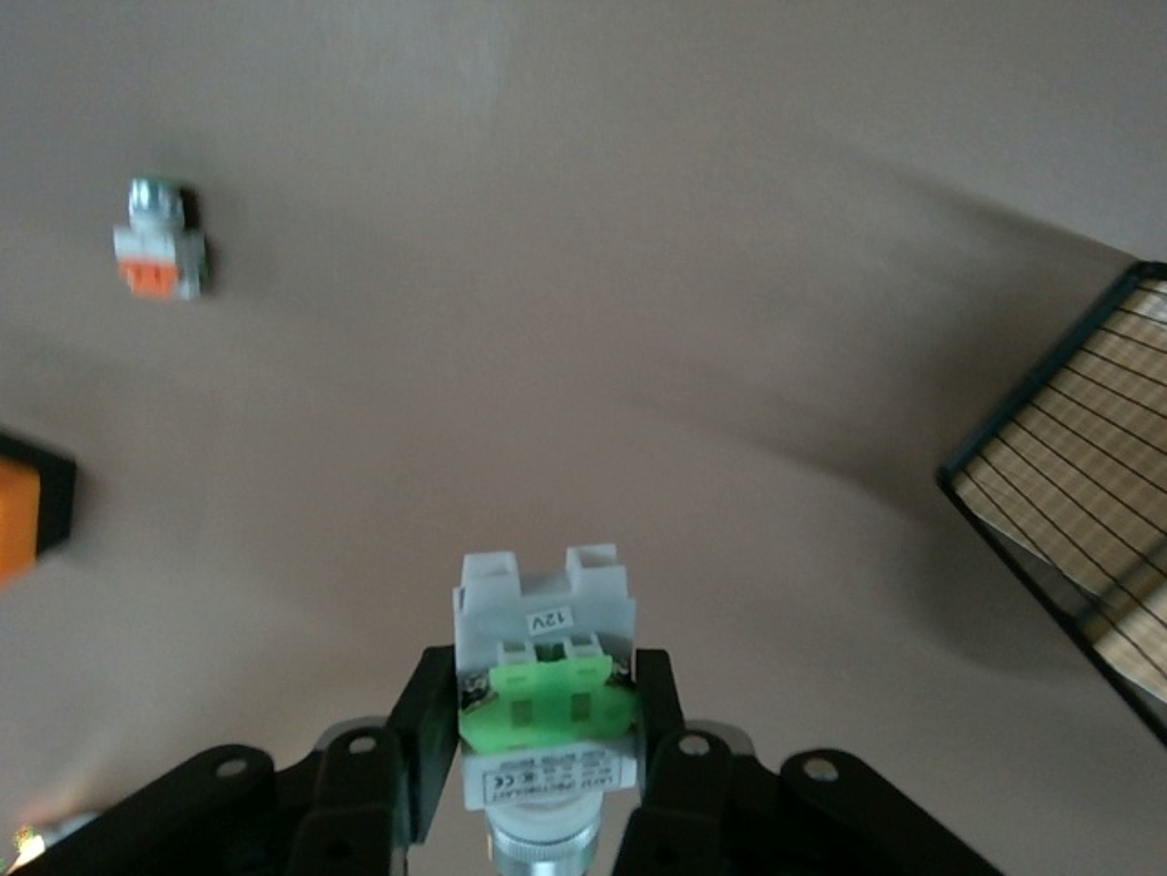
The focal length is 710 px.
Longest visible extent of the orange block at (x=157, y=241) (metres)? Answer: 0.066 m
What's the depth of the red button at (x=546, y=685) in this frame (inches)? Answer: 5.5 in
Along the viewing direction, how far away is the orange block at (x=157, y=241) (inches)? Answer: 15.7 in
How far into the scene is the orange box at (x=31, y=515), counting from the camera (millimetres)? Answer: 468 mm
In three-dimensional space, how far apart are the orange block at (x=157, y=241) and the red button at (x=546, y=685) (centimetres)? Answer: 38.7 cm
